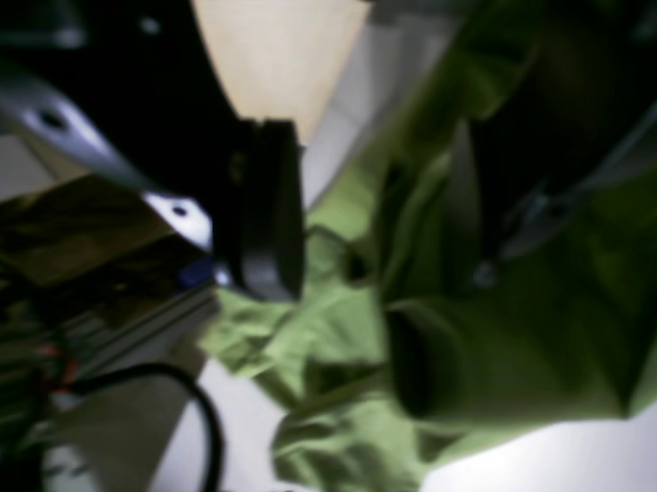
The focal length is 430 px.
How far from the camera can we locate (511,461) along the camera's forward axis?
25.7cm

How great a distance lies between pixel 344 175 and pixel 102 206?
84.3 cm

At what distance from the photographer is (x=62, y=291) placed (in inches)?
33.43

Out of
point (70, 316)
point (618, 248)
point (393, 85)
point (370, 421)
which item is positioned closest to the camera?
point (618, 248)

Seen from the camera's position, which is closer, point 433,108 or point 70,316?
point 433,108

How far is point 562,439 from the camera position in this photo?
8.93 inches

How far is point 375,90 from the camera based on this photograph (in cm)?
21.7

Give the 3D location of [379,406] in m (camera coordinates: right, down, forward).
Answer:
(0.036, 0.116, 0.309)

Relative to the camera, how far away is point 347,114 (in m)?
0.236

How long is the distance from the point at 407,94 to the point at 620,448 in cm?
20.1

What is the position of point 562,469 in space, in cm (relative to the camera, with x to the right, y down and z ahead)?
(12.7, 12.1, 23.4)

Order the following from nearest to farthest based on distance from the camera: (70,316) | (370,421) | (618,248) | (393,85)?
(618,248) → (393,85) → (370,421) → (70,316)

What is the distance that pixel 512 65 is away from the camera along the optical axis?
165mm

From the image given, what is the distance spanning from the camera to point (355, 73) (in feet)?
0.731

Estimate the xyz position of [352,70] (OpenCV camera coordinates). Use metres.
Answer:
(0.012, -0.093, 0.223)

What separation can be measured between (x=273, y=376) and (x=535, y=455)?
0.765ft

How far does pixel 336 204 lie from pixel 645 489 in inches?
8.40

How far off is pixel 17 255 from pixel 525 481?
34.87 inches

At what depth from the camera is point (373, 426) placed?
1.046ft

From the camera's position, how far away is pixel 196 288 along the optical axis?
99.3 cm

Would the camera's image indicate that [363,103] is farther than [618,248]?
Yes

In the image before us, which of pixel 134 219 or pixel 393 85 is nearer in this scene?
pixel 393 85
